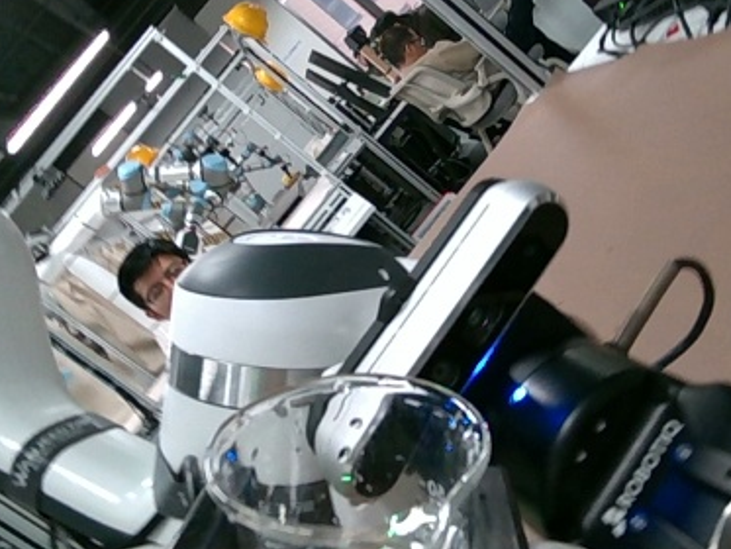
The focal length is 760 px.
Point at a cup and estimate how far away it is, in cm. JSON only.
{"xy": [343, 481], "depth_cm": 16.5}
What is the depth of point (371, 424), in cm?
16.5
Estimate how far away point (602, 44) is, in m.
1.122
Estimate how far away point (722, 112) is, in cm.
68.7
